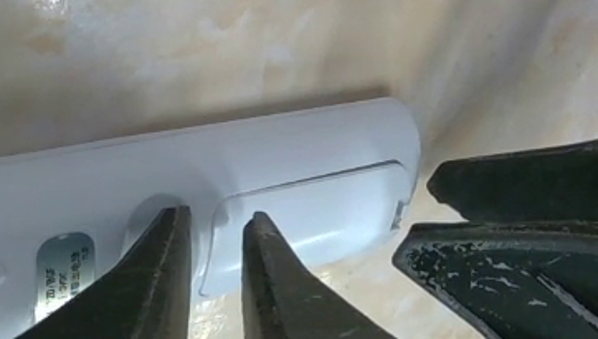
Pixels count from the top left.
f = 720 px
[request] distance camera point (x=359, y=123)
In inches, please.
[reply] Somewhere near 7.3 inches.
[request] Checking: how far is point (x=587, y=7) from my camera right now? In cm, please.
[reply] I'd say 25.1 centimetres.
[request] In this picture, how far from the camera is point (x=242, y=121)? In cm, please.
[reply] It's about 16.9 centimetres away.
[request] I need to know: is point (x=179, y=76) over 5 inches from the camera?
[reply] Yes.
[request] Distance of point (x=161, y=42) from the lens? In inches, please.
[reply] It's roughly 5.7 inches from the lens.
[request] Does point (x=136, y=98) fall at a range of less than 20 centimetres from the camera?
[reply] Yes.
